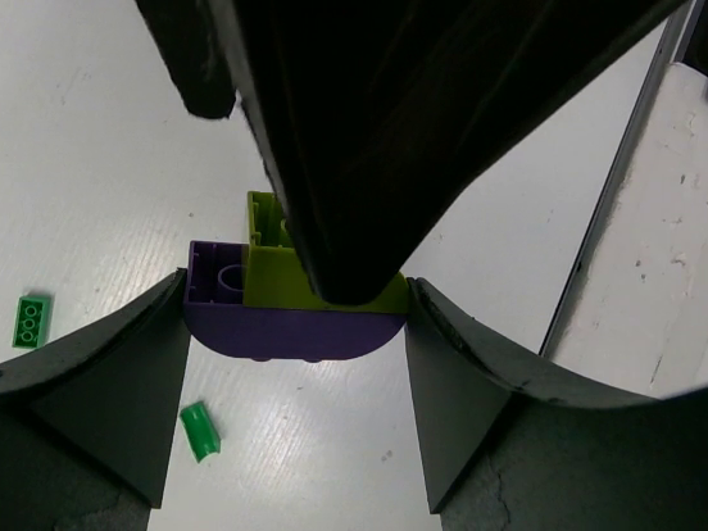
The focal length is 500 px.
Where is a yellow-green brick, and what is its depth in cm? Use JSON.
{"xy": [269, 258], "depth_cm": 13.0}
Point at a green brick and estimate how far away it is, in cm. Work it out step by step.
Location: (31, 320)
Endpoints: (15, 318), (47, 323)
Apparent size = sqrt((47 - 15)^2 + (323 - 318)^2) = 32 px
True size: about 2.0 cm
Depth = focal length * true size / apparent size = 500 * 2.0 / 32 = 31.2 cm
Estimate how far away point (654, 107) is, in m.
0.395
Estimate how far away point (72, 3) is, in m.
0.323
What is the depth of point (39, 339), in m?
0.314
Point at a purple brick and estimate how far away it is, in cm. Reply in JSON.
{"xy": [293, 332], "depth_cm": 14.0}
